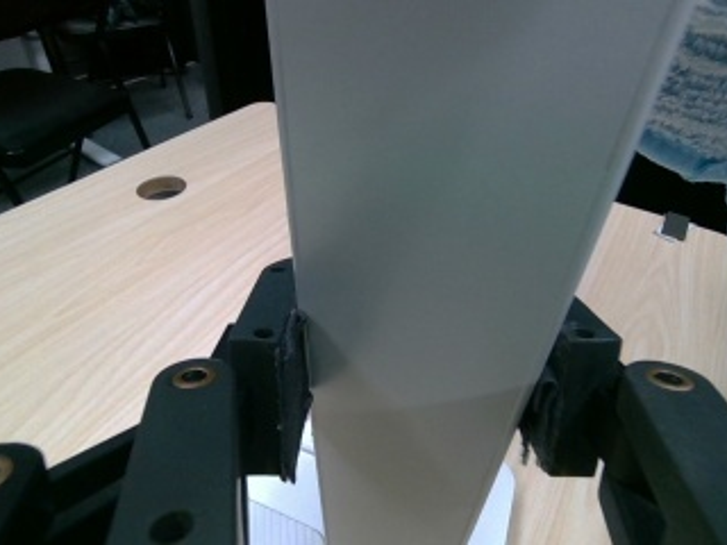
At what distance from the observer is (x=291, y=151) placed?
64mm

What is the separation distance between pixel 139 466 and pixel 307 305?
0.114 feet

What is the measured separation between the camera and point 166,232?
0.442 metres

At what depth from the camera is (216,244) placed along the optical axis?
1.413 ft

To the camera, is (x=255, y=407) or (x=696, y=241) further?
(x=696, y=241)

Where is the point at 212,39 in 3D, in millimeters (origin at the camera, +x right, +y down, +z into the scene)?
(-466, -718, 1514)

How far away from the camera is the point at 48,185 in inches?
64.02

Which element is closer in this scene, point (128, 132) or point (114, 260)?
point (114, 260)

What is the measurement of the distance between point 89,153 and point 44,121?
0.762 m

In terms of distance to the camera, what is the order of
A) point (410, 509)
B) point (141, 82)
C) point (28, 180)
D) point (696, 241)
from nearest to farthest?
point (410, 509), point (696, 241), point (28, 180), point (141, 82)

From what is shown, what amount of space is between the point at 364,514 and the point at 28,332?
32.7cm

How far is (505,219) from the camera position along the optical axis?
63 millimetres

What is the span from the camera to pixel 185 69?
7.904 ft

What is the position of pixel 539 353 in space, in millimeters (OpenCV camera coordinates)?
(27, 12, 76)

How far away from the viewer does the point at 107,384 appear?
0.312m

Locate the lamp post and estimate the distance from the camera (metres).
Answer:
(435,228), 0.066 metres

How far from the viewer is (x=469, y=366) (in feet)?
0.264

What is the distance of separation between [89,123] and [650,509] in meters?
1.360
